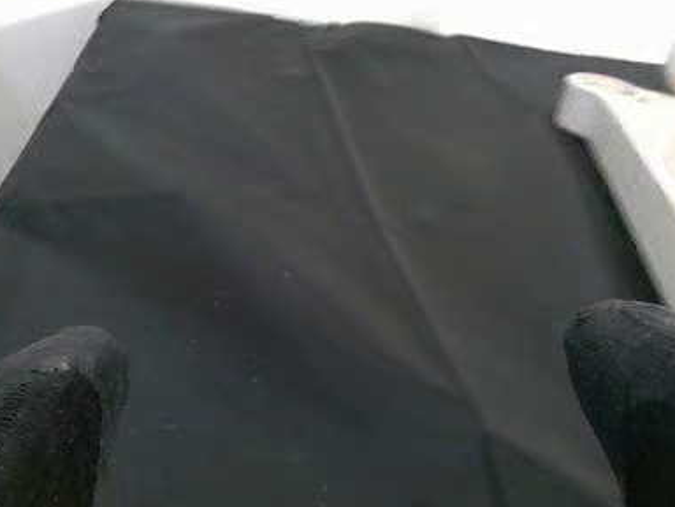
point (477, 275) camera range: 33.3 centimeters
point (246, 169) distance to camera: 38.3 centimeters
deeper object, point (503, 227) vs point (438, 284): point (503, 227)
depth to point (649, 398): 8.3 centimeters
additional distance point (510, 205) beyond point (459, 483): 17.5 centimeters
